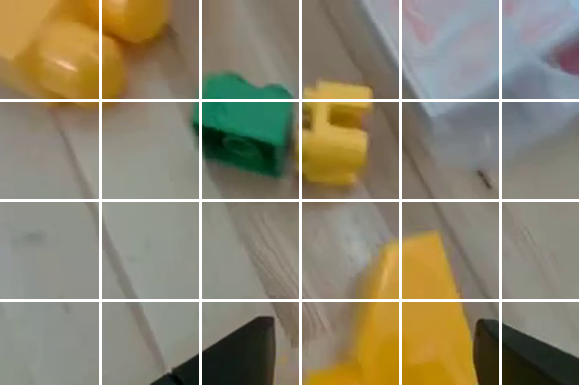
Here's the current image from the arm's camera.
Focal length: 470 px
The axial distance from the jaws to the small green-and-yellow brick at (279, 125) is 6.6 centimetres.
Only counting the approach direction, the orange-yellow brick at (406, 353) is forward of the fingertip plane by 3.0 centimetres.
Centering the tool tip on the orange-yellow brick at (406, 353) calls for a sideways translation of 1.3 centimetres right.
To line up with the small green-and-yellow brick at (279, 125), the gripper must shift left.
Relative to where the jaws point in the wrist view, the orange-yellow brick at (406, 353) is 2.4 centimetres down.
